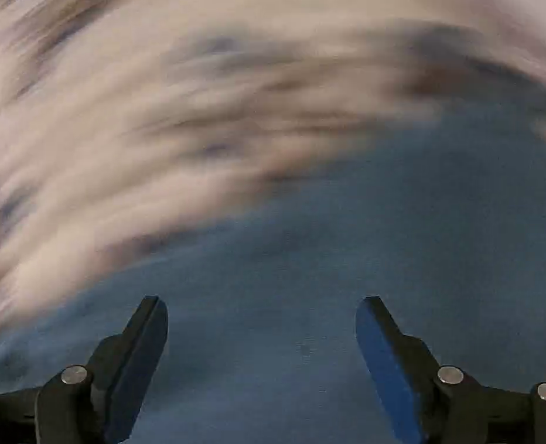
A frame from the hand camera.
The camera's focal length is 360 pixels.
Which of the point at (x=397, y=355) or the point at (x=436, y=422) is the shorter distance from the camera? Use a full sentence.
Looking at the point at (x=397, y=355) and the point at (x=436, y=422), what sits nearer the lens is the point at (x=436, y=422).
Would you say the point at (x=132, y=366) lies more than 6 centimetres from where the camera is?
Yes
From the camera, how far is the point at (x=27, y=407)? Use a full sentence.
Relative to the camera, the point at (x=27, y=407) sits at a depth of 6.4 centimetres.
farther from camera: the point at (x=120, y=379) than the point at (x=53, y=242)?
No
